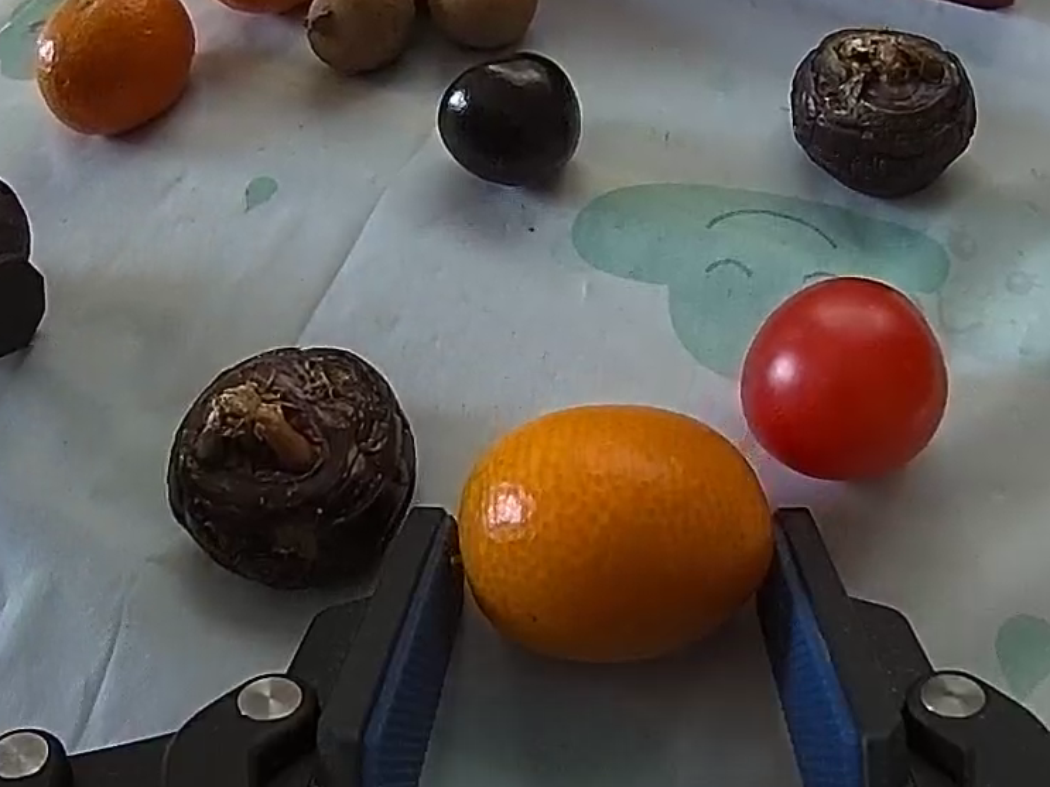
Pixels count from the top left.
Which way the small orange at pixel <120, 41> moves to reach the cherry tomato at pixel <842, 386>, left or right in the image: right.
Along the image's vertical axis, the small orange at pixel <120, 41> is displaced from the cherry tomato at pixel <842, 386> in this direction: up.
